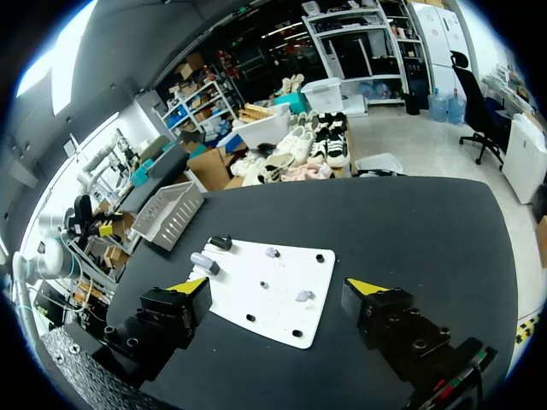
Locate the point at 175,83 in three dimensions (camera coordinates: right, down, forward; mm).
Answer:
(-2563, -3315, 3103)

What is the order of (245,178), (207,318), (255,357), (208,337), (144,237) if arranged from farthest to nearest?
(245,178), (144,237), (207,318), (208,337), (255,357)

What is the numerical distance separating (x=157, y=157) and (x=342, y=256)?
3635 millimetres

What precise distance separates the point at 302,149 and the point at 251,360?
0.93 m

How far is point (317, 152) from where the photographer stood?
84.8 cm

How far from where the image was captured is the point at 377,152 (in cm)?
156.0

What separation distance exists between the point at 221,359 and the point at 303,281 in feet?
0.65

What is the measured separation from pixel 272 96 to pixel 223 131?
2.27 metres

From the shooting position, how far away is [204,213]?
0.54m

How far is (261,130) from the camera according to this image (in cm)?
116.0

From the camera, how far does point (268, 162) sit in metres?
0.84

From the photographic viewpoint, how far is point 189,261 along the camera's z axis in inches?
16.24

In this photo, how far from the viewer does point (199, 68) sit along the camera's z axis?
94.29 inches

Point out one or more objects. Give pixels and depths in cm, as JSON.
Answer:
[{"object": "board", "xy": [282, 270], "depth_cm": 29.1}]

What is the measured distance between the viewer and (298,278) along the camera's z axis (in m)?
0.27

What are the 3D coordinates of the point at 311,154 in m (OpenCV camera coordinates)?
(0.175, -0.309, 0.875)

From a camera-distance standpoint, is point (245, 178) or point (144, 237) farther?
point (245, 178)

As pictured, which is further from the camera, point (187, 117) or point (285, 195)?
point (187, 117)
